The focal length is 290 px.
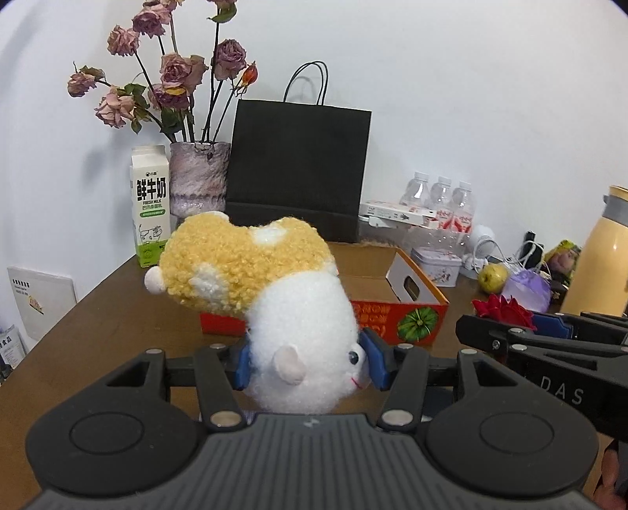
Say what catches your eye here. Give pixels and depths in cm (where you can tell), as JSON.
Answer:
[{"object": "milk carton", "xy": [150, 204], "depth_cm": 47.7}, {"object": "box", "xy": [424, 294], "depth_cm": 42.7}, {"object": "black paper bag", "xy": [298, 169], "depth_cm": 51.6}, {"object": "plush toy", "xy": [275, 298], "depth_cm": 12.8}, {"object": "yellow flask", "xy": [601, 259]}]

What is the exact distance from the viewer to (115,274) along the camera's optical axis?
46.4 centimetres

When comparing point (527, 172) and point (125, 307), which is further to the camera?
point (527, 172)

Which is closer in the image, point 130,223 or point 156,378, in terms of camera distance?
point 156,378

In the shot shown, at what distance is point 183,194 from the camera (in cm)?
50.1

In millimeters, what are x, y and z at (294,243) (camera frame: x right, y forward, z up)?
(-9, 147, 9)

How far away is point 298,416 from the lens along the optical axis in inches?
2.38

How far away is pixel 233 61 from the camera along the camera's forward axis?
14.53 inches

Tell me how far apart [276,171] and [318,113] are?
133 millimetres

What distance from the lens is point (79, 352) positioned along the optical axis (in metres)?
0.267

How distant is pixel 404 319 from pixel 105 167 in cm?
75.4

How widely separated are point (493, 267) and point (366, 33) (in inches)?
23.55

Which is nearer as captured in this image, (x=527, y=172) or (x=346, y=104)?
(x=346, y=104)

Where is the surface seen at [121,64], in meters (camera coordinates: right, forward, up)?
(-0.478, 0.488, 0.492)

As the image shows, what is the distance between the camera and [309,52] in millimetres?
523

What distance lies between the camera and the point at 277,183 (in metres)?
0.524

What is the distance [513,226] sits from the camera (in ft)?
2.252

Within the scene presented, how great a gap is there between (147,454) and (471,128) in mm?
784
